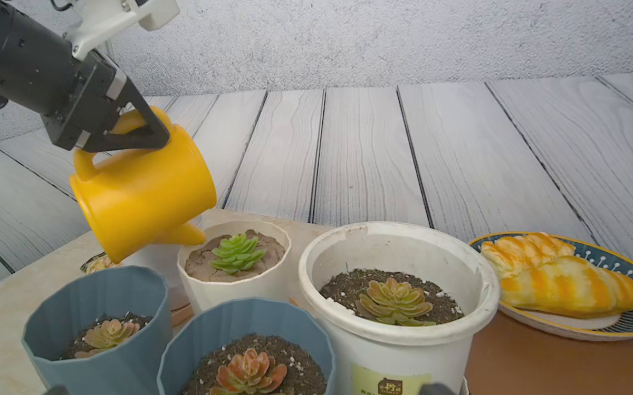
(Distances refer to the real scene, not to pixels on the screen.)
> Point (426, 76) to point (563, 17), how far? A rough figure will do.
about 7 inches
> What is the distance between point (352, 304) and point (256, 317), measured point to point? A rough figure will do.
about 4 inches
> Along the camera's optical axis, how much farther is point (256, 317) than point (64, 68)? A rough figure will do.
about 4 inches
> Hey, which is nearer the camera, point (426, 76) or point (161, 125)?
point (161, 125)
> What is the distance between the camera and point (109, 172)? A rough figure will do.
about 12 inches
